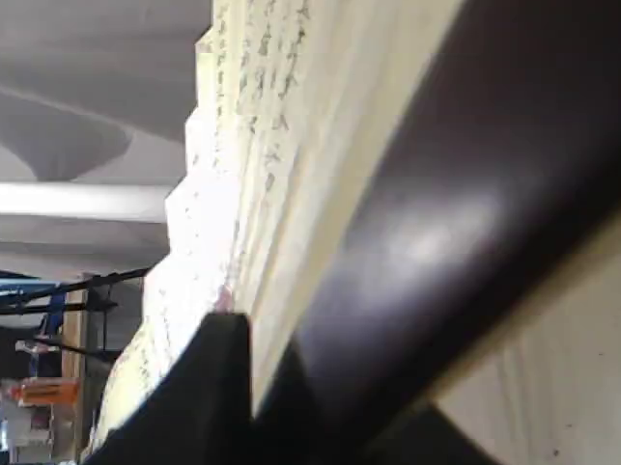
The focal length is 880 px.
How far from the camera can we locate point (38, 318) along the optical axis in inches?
128.52

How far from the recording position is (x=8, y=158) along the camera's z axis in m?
2.480

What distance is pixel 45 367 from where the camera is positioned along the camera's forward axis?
10.965 ft

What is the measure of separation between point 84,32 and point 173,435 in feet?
6.375

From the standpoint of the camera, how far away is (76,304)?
3.056 metres

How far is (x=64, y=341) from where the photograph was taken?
3098 mm

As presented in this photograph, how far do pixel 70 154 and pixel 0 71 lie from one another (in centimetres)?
45.3

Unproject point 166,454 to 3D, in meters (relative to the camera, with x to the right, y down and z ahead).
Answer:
(-0.013, 0.020, 0.080)

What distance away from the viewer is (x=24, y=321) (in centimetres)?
326.7

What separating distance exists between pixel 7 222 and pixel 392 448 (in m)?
2.893

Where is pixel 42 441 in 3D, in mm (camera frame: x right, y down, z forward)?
(-1053, 815, 3495)

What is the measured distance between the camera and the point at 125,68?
2.055 metres

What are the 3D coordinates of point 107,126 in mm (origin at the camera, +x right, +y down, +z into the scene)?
(-548, -285, 2336)

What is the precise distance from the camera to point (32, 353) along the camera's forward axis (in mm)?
3392

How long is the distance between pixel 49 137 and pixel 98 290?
78.4 cm

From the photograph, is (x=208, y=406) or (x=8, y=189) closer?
(x=208, y=406)

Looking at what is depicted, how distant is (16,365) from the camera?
342.2cm

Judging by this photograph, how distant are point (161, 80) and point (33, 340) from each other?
142.5cm

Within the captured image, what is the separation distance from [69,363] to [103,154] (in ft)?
3.352
